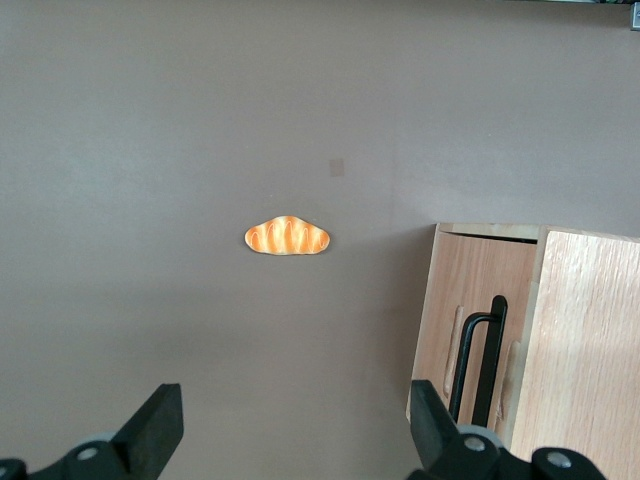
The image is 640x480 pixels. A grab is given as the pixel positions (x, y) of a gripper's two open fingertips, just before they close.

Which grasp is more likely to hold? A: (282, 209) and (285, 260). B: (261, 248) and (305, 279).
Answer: A

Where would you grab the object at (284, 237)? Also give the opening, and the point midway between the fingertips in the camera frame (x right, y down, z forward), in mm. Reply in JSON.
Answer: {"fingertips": [[287, 210], [289, 259]], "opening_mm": 81, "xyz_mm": [-58, -18, 644]}

